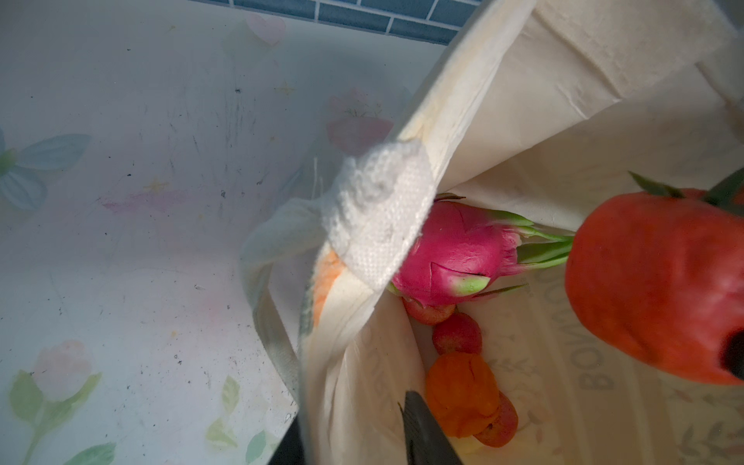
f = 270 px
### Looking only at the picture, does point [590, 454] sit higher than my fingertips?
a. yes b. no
b.

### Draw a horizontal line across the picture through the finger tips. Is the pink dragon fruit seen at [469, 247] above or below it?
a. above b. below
a.

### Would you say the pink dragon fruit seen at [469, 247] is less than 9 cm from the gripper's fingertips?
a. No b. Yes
a.

